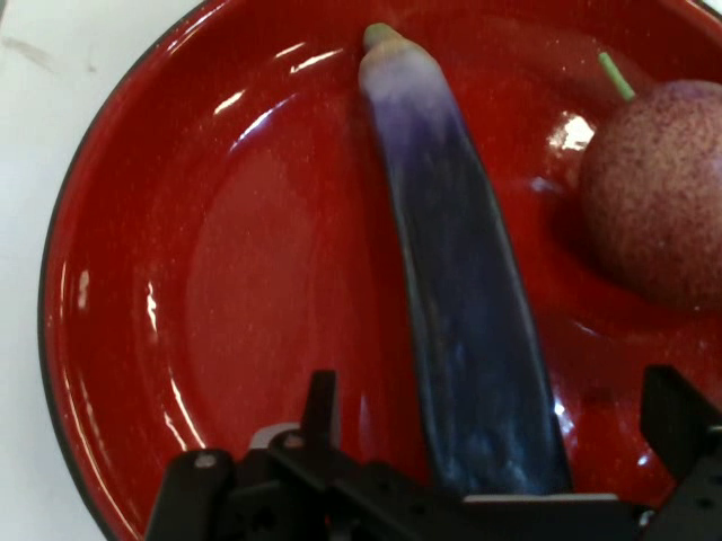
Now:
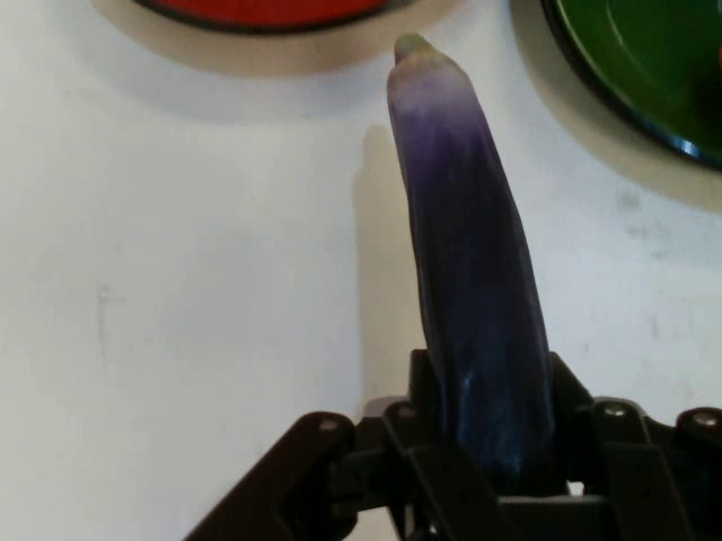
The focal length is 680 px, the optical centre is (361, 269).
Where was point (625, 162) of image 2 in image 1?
out of view
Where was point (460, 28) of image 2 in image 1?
out of view
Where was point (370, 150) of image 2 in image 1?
out of view
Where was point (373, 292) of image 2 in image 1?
out of view
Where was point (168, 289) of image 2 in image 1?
out of view
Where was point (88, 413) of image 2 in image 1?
out of view
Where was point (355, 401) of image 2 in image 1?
out of view
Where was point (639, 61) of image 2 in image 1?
out of view
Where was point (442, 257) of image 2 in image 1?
moved
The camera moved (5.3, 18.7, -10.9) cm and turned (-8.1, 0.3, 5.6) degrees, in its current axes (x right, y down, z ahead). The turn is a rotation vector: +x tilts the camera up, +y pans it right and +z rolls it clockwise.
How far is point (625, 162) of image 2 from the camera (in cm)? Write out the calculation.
In image 1: out of view, so can't triangulate
Depth ≈ 30.0 cm
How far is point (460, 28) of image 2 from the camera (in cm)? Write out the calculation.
In image 1: out of view, so can't triangulate
Depth ≈ 32.0 cm
